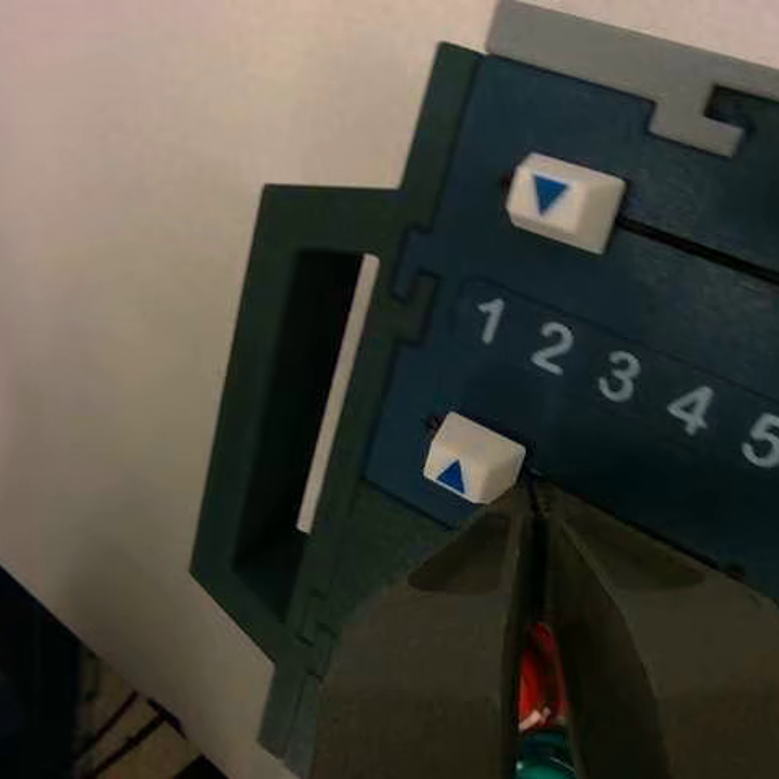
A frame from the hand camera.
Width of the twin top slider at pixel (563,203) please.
1.3 cm
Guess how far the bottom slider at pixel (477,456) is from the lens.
14.0 cm
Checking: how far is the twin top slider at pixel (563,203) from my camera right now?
11.9 cm
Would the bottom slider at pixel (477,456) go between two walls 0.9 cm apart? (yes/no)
no
